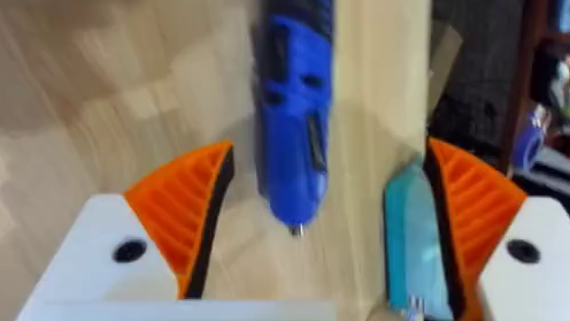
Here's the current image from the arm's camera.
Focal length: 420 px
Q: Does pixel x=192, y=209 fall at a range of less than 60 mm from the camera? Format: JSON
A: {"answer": false}
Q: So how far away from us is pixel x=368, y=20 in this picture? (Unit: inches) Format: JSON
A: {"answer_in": 8.2}
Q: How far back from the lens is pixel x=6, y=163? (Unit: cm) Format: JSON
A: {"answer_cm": 14.3}
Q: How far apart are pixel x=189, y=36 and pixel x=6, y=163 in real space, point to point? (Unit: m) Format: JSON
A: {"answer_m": 0.073}
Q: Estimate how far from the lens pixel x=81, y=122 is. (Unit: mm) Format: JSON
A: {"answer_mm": 150}
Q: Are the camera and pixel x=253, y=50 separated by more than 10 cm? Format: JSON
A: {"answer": true}
